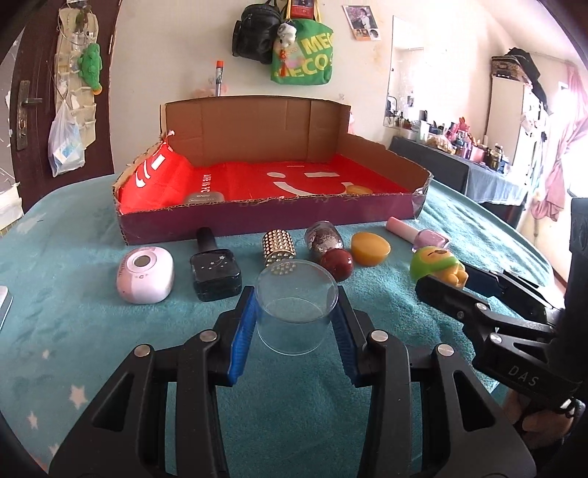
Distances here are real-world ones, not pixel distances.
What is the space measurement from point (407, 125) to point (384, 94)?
0.27 metres

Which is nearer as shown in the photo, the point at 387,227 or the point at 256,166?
the point at 387,227

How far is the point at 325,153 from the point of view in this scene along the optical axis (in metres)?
0.46

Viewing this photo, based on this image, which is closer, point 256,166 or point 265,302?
point 265,302

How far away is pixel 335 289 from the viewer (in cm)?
10.1

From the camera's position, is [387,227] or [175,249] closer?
[175,249]

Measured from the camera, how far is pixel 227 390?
93mm

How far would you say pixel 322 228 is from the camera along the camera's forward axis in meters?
0.19

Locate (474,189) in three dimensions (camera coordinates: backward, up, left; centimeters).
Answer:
(-88.0, 23.6, -94.7)

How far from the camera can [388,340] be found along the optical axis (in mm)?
71

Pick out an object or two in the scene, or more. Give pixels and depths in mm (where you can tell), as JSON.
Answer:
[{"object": "clear plastic cup", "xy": [296, 305]}, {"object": "cardboard tray", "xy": [257, 217], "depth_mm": 207}]

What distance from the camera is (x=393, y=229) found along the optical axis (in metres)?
0.24

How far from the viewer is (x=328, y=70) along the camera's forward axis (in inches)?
37.51

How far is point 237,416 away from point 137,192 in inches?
9.44

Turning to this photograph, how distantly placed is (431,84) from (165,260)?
1933 millimetres

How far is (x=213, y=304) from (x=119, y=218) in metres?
0.12

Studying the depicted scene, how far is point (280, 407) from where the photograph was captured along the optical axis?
88mm

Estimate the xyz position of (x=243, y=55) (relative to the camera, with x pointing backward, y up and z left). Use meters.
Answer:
(-0.865, 0.904, 0.243)
